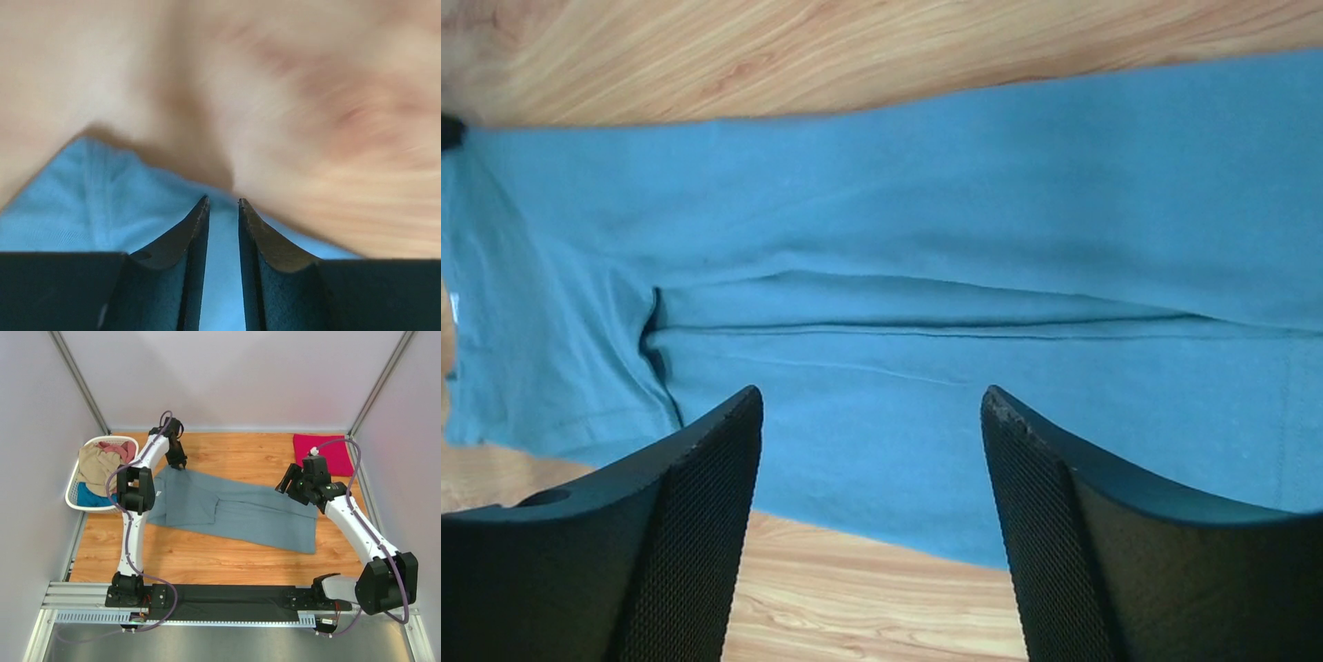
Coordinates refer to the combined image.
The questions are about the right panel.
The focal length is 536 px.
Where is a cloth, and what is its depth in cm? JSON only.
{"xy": [993, 250], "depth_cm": 26.7}
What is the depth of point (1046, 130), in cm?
24.4
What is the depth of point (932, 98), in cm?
26.4
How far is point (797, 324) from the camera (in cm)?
32.9
